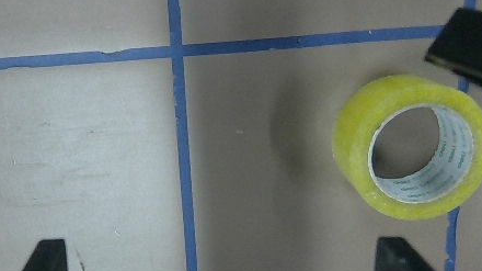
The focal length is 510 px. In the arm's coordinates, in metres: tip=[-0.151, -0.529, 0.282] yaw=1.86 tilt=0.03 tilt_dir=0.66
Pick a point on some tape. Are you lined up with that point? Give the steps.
Tape: pixel (413, 146)
Going straight down, the gripper lands at: (200, 92)
Offset right in the picture: about 0.187 m
Offset up in the picture: about -0.052 m
Picture right, in the arm's axes = (cos(yaw), sin(yaw)) = (cos(1.86), sin(1.86)) = (-0.285, 0.958)
Picture up, in the arm's axes = (-sin(yaw), cos(yaw)) = (-0.958, -0.285)
Move = offset right * picture right + offset up * picture up = 0.187 * (-0.285, 0.958) + (-0.052) * (-0.958, -0.285) = (-0.003, 0.194) m
Goal = tip + move = (-0.151, -0.529) + (-0.003, 0.194) = (-0.154, -0.335) m
Length of the move = sqrt((-0.003)^2 + 0.194^2) = 0.194 m
Lined up (within 0.02 m)? 0.194 >= 0.02, so no
